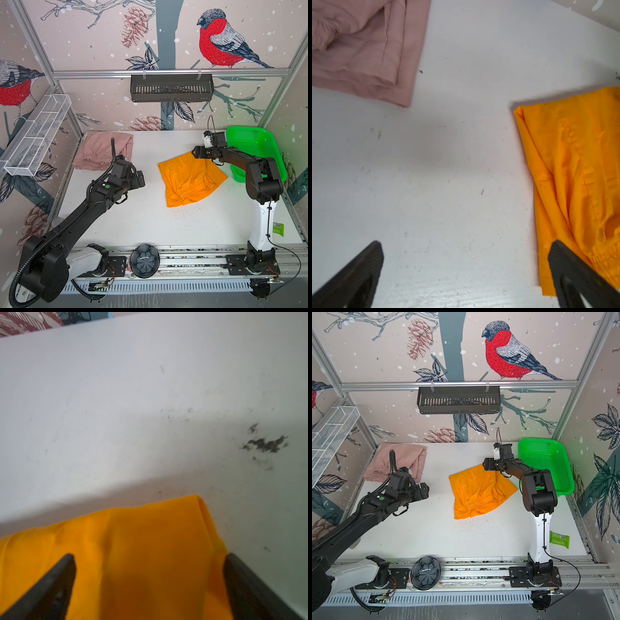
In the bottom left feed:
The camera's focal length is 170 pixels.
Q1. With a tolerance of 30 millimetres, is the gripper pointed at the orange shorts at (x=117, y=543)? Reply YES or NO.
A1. YES

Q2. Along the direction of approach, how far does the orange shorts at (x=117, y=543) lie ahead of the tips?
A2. 1.5 centimetres

